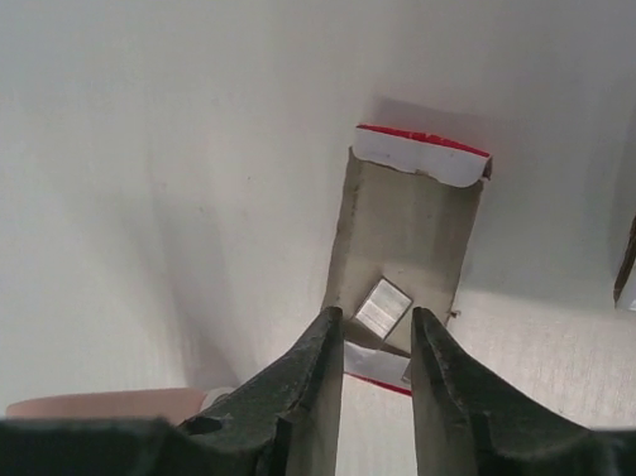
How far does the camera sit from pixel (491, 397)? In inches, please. 3.2 in from the camera.
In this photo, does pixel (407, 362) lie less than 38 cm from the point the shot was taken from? yes
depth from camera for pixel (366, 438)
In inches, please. Somewhere near 7.3 in.
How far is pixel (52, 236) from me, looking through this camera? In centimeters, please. Depth: 22.4 cm.
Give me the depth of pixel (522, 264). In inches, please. Looks like 5.7 in.
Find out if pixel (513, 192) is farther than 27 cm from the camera no
